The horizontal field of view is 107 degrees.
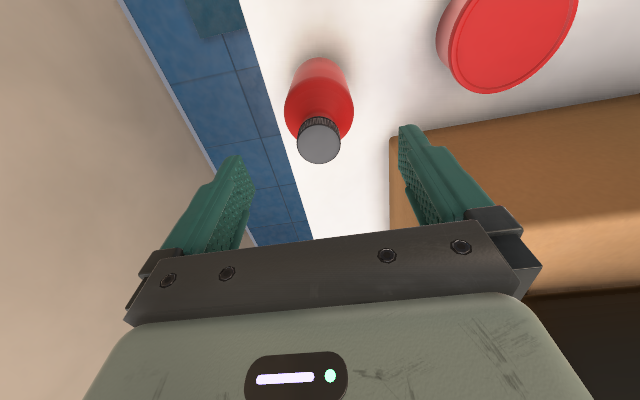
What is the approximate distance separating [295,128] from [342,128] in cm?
4.8

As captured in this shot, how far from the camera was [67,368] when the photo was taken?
1.847ft

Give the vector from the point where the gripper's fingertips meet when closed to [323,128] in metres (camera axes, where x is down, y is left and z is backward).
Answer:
(-0.033, -0.003, -0.044)

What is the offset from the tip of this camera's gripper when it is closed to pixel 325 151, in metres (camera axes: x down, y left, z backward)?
(-0.017, -0.004, -0.057)

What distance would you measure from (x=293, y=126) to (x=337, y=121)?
0.152 feet

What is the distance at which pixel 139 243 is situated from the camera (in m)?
0.80

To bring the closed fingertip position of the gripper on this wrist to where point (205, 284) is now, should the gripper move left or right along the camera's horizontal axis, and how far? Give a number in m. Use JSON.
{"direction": "left", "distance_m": 0.031}

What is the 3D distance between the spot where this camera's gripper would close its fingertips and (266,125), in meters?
1.08

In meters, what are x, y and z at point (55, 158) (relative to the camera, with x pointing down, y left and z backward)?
(-0.103, 0.659, -0.600)

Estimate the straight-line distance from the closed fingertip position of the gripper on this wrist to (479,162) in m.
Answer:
0.24

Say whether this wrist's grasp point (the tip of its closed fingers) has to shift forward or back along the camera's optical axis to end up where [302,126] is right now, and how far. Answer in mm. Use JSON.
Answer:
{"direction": "forward", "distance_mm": 52}

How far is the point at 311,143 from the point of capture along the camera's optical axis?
204 millimetres

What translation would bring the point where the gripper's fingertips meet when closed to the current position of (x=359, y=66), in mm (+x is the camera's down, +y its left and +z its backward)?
(-157, -53, -176)

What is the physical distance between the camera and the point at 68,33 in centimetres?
67.4

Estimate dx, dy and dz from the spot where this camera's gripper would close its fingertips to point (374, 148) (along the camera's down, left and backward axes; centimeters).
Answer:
(-6.2, -9.1, -25.4)

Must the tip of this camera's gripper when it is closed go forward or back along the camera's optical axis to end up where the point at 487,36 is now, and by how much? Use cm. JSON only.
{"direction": "forward", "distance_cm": 9.3}

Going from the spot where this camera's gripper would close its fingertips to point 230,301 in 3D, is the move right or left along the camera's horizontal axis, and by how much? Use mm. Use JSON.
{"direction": "left", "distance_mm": 22}

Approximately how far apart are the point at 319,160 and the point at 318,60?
0.528 ft

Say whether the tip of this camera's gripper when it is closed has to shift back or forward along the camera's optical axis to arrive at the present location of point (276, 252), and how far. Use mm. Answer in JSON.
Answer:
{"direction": "back", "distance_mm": 83}

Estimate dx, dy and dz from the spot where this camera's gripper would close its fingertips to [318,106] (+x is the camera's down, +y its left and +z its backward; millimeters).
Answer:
(-63, 2, -73)
